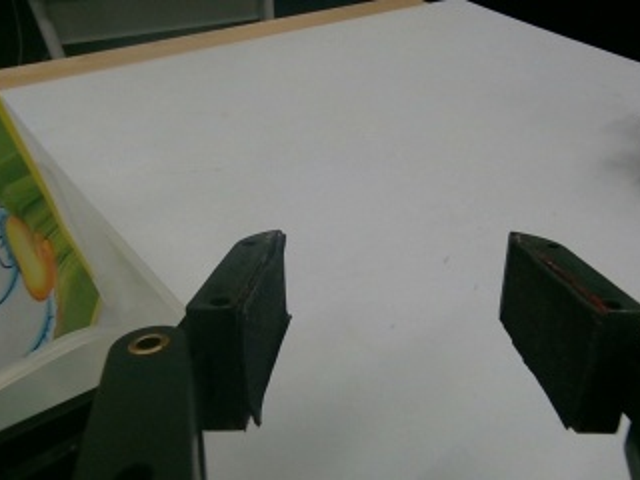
For this image, is the spot at pixel (69, 307) less than 0.4 meters away from the camera?
yes
I'd like the distance from the camera to the spot at pixel (605, 257). A rough figure will do.
Around 0.23 meters.
The spot at pixel (237, 189) closer than the spot at pixel (139, 129)?
yes
Does the gap between the lens and the spot at pixel (401, 35) exceed 0.19 meters?
yes
What's the depth to the spot at pixel (211, 181)? A rough figure will do.
The depth is 0.27 meters.
